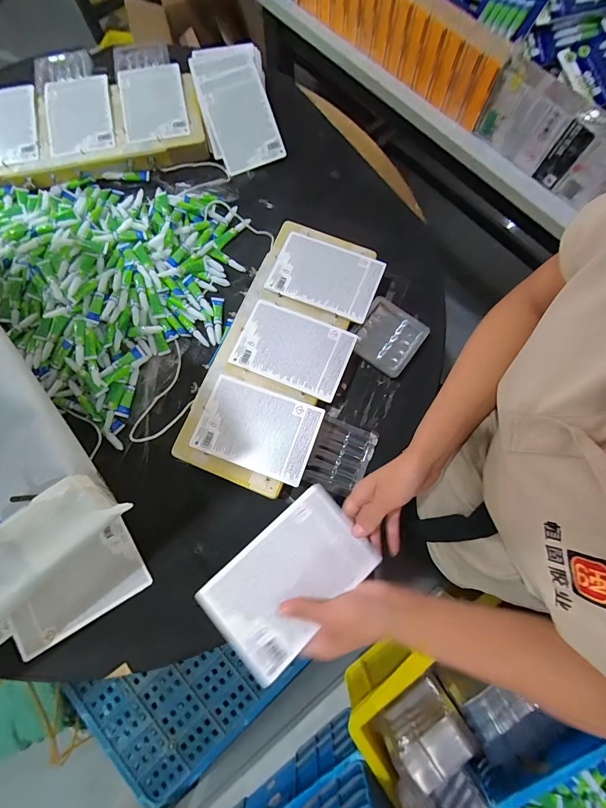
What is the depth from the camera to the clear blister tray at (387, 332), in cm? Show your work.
Opposite edges: (364, 321), (415, 355)
Physical size across the line of sight ≈ 9.8 cm
Size in the image = √((415 - 364)² + (355 - 321)²) = 61 px
Focal length ≈ 350 px
Depth = focal length · physical size / size in the image = 350 · 9.8 / 61 = 56.2 cm
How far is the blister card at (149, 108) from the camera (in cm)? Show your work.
Opposite edges: (147, 67), (160, 141)
Physical size across the line of sight ≈ 14.0 cm
Size in the image = √((160 - 147)² + (141 - 67)²) = 75 px
Depth = focal length · physical size / size in the image = 350 · 14.0 / 75 = 65.3 cm
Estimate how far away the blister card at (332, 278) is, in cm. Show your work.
Opposite edges: (275, 259), (374, 297)
Physical size across the line of sight ≈ 16.9 cm
Size in the image = √((374 - 275)² + (297 - 259)²) = 106 px
Depth = focal length · physical size / size in the image = 350 · 16.9 / 106 = 55.8 cm
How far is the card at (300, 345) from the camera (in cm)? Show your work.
Opposite edges: (243, 328), (345, 370)
Physical size across the line of sight ≈ 16.9 cm
Size in the image = √((345 - 243)² + (370 - 328)²) = 110 px
Depth = focal length · physical size / size in the image = 350 · 16.9 / 110 = 53.8 cm
